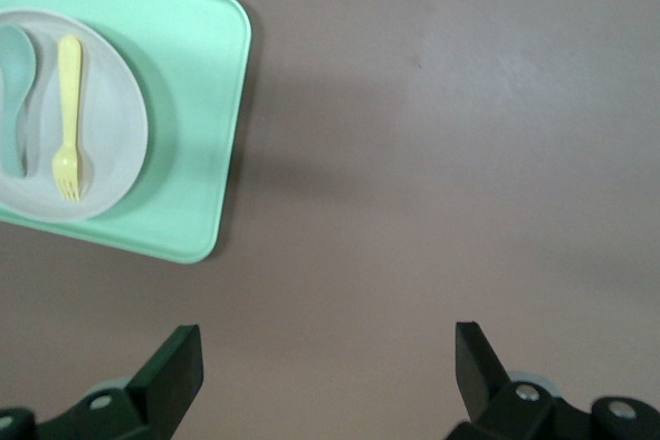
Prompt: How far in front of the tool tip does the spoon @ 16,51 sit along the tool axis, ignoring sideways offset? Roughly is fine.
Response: 10 inches

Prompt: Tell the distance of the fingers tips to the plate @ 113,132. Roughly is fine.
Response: 14 inches

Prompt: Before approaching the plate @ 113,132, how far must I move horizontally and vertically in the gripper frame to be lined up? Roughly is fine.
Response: left: 9 inches, up: 3 inches

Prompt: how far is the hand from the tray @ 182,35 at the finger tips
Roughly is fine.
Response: 13 inches

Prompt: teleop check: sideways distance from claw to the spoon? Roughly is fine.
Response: left: 12 inches

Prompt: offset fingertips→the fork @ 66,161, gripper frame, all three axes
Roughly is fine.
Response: left: 11 inches, up: 2 inches, forward: 10 inches

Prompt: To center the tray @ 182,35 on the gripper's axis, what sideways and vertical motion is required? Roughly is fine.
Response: left: 6 inches, up: 6 inches

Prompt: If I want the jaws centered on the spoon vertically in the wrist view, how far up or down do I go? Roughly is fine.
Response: up: 6 inches

